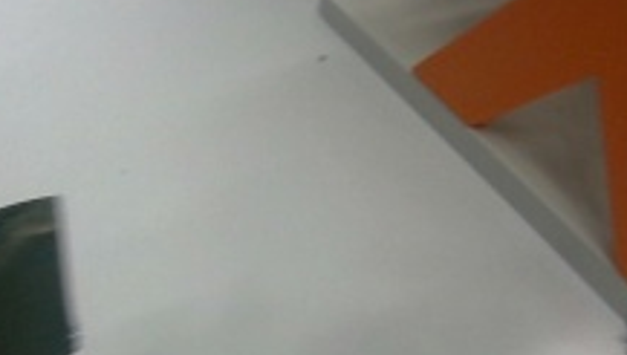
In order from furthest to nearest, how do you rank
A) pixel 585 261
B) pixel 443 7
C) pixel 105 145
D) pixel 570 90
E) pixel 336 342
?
pixel 443 7 → pixel 570 90 → pixel 105 145 → pixel 585 261 → pixel 336 342

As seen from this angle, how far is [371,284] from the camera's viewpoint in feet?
0.634

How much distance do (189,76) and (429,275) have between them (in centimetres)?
13.0

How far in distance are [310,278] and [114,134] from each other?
0.096 metres

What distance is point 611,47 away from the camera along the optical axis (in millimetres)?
170

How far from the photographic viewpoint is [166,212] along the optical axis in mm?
208

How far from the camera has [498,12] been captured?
0.663 feet

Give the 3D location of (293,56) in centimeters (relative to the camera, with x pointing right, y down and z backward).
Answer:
(-0.9, -5.2, -27.6)

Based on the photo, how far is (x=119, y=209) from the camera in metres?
0.207

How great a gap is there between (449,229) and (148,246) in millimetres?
99

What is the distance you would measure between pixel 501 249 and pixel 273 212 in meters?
0.077

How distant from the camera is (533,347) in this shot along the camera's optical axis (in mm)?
182

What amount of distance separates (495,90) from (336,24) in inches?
3.88

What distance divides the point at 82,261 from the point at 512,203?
0.145m

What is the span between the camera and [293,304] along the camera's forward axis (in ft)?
0.610

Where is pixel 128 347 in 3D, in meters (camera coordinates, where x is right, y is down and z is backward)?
(-0.052, 0.048, -0.172)

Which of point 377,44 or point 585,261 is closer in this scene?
point 585,261

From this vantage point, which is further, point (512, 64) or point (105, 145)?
point (105, 145)

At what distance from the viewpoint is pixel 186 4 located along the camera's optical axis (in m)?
0.300

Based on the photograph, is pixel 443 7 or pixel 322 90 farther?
pixel 443 7

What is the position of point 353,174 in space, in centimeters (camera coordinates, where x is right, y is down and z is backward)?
(1.4, -0.1, -22.7)

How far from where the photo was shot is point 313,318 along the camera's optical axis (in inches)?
7.20

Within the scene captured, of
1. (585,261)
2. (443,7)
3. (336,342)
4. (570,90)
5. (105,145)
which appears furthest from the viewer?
(443,7)
